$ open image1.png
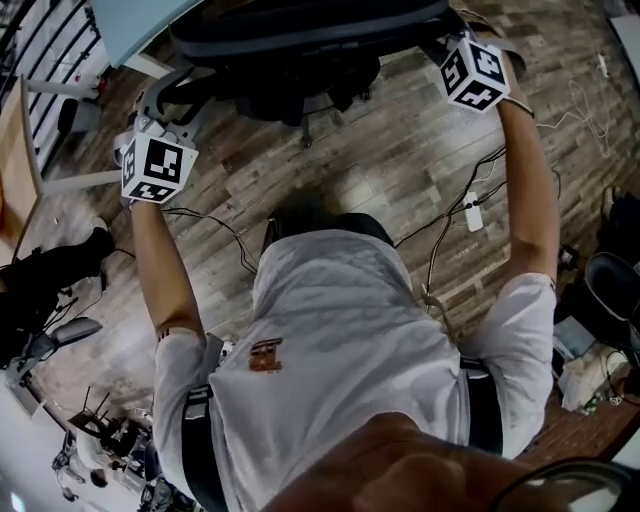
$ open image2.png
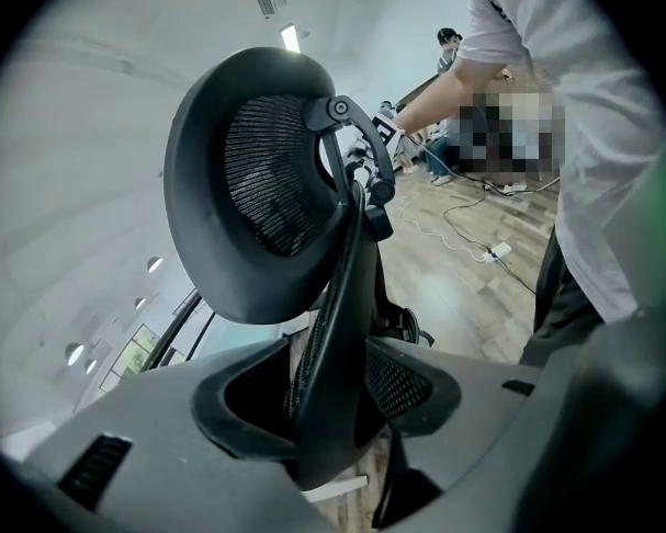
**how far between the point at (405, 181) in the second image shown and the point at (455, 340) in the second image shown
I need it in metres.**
3.98

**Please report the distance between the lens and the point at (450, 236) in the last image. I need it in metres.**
1.77

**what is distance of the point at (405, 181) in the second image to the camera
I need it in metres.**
3.79

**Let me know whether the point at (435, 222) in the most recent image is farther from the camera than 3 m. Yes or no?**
no

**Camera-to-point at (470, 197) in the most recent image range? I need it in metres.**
1.96

